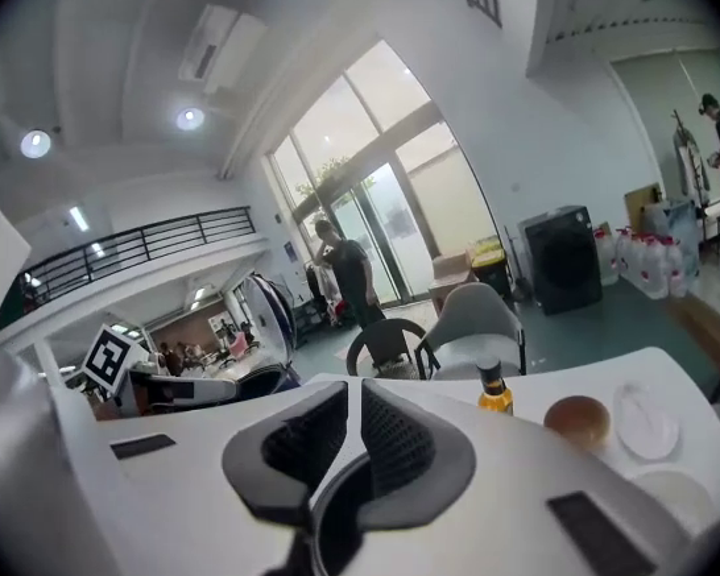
<question>Would you say point (274, 135) is behind point (383, 327), depth-wise, from the camera's view? Return a boolean.</question>
<answer>True</answer>
<question>Is point (272, 187) set back farther from the camera than point (422, 169)? Return a boolean.</question>
<answer>True</answer>
<question>When you look at this picture and think about how far things are from the camera, which would you say is nearer, point (402, 268) or point (466, 215)?</question>
<answer>point (466, 215)</answer>
<question>Say the depth of point (476, 193). Give it in cm. Digits only.</question>
<answer>291</answer>
<question>What's the length of the vector from point (272, 187) to point (274, 135), in cm? Digits only.</question>
<answer>156</answer>
